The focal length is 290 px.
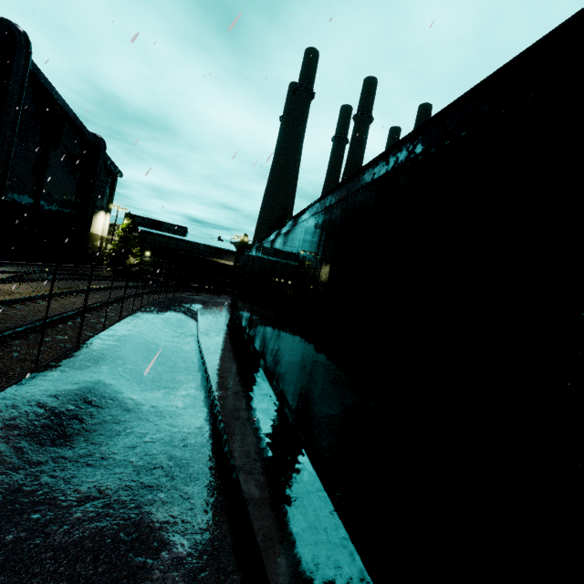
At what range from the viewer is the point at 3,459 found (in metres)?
3.65

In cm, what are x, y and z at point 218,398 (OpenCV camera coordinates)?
(-148, 214, 588)

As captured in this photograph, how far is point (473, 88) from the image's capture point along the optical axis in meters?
1.65

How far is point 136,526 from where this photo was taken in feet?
10.6

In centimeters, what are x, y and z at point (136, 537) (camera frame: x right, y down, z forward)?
(-165, 260, 310)

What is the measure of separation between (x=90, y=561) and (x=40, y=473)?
5.25 ft

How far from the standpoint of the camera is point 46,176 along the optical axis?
27844mm

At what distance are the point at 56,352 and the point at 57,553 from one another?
5.26 metres

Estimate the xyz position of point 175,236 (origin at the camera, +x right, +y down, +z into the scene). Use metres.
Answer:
(-21.27, -10.09, 53.38)

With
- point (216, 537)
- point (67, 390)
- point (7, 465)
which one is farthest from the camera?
point (67, 390)

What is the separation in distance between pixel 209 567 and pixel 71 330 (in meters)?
8.08

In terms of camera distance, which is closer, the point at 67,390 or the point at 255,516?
the point at 255,516

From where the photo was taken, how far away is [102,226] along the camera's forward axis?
4634 cm

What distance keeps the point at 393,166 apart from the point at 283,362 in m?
2.92

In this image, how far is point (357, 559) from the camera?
2814 mm

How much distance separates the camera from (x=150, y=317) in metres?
13.8

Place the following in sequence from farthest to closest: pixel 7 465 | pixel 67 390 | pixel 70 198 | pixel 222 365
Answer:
1. pixel 70 198
2. pixel 222 365
3. pixel 67 390
4. pixel 7 465

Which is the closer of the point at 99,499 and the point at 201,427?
the point at 99,499

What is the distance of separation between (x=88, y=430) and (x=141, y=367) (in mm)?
2955

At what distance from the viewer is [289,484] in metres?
3.71

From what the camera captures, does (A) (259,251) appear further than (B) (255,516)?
Yes

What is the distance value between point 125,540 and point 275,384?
7.57 feet

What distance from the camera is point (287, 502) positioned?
339 centimetres
